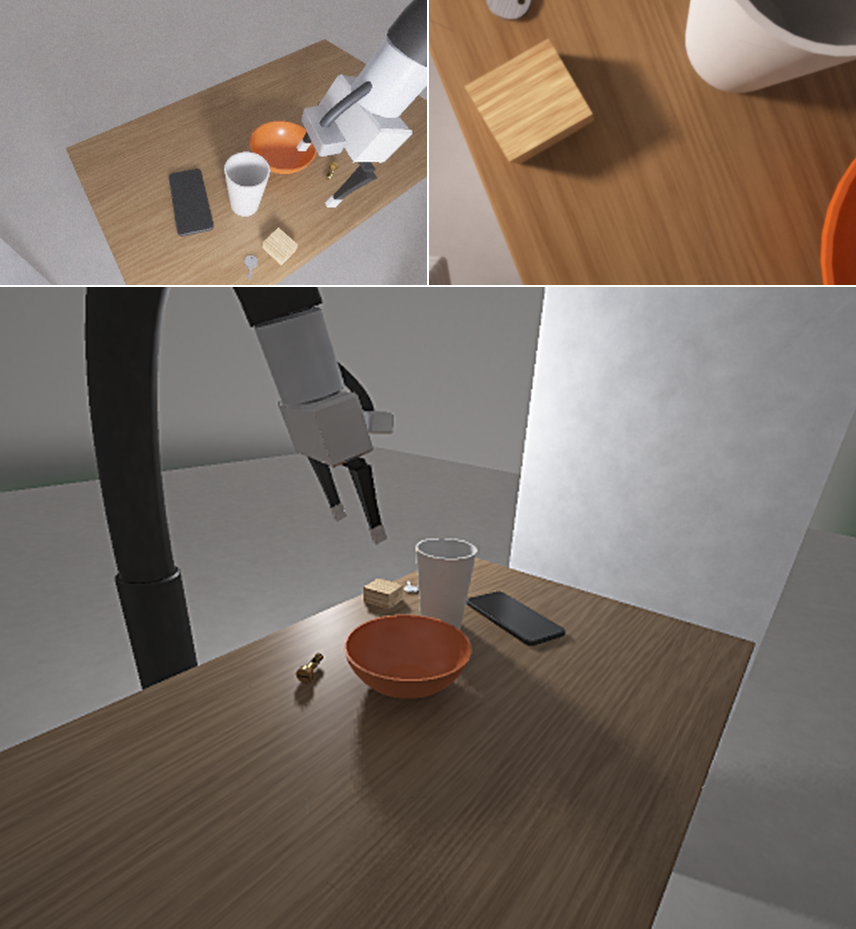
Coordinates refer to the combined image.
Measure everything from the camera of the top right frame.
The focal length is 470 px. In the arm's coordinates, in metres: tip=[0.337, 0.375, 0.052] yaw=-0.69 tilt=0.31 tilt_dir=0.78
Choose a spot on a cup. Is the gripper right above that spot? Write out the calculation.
Cup: at (776, 55)
Going straight down, the gripper lands at: (639, 228)
Offset right in the image ≈ 0.040 m
Offset up in the image ≈ 0.063 m
Image right, in the arm's axes = (cos(yaw), sin(yaw)) = (cos(-0.69), sin(-0.69)) = (0.771, -0.637)
Image up, in the arm's axes = (-sin(yaw), cos(yaw)) = (0.637, 0.771)
Move = offset right × image right + offset up × image up = 0.040 × (0.771, -0.637) + 0.063 × (0.637, 0.771) = (0.071, 0.023) m
New position = tip + move = (0.337, 0.375) + (0.071, 0.023) = (0.408, 0.398) m
Length of the move = √(0.071² + 0.023²) = 0.075 m
Lined up (within 0.02 m)? 0.075 ≥ 0.02, so no
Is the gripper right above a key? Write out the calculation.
Key: at (508, 4)
Going straight down, the gripper lands at: (639, 228)
Offset right in the image ≈ -0.063 m
Offset up in the image ≈ 0.116 m
Image right, in the arm's axes = (cos(yaw), sin(yaw)) = (cos(-0.69), sin(-0.69)) = (0.771, -0.637)
Image up, in the arm's axes = (-sin(yaw), cos(yaw)) = (0.637, 0.771)
Move = offset right × image right + offset up × image up = -0.063 × (0.771, -0.637) + 0.116 × (0.637, 0.771) = (0.025, 0.130) m
New position = tip + move = (0.337, 0.375) + (0.025, 0.130) = (0.362, 0.505) m
Length of the move = √(0.025² + 0.130²) = 0.132 m
Lined up (within 0.02 m)? 0.132 ≥ 0.02, so no
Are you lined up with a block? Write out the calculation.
Block: at (530, 103)
Going straight down, the gripper lands at: (639, 228)
Offset right in the image ≈ -0.051 m
Offset up in the image ≈ 0.063 m
Image right, in the arm's axes = (cos(yaw), sin(yaw)) = (cos(-0.69), sin(-0.69)) = (0.771, -0.637)
Image up, in the arm's axes = (-sin(yaw), cos(yaw)) = (0.637, 0.771)
Move = offset right × image right + offset up × image up = -0.051 × (0.771, -0.637) + 0.063 × (0.637, 0.771) = (0.001, 0.081) m
New position = tip + move = (0.337, 0.375) + (0.001, 0.081) = (0.338, 0.456) m
Length of the move = √(0.001² + 0.081²) = 0.081 m
Lined up (within 0.02 m)? 0.081 ≥ 0.02, so no
